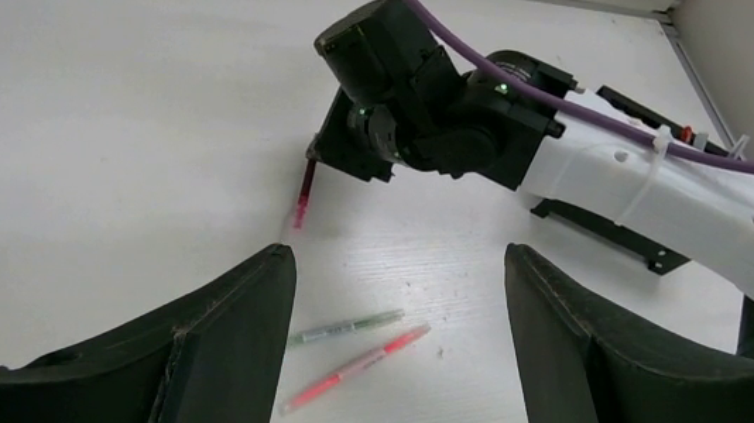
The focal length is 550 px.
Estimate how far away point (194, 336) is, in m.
0.085
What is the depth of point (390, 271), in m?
0.552
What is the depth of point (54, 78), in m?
0.526
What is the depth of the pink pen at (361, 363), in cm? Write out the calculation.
Physical size: about 15.7 cm
Edges: (279, 411), (428, 325)
Size in the image = sqrt((428 - 279)^2 + (411 - 325)^2) = 172 px
Depth = focal length * physical size / size in the image = 550 * 15.7 / 172 = 50.2 cm
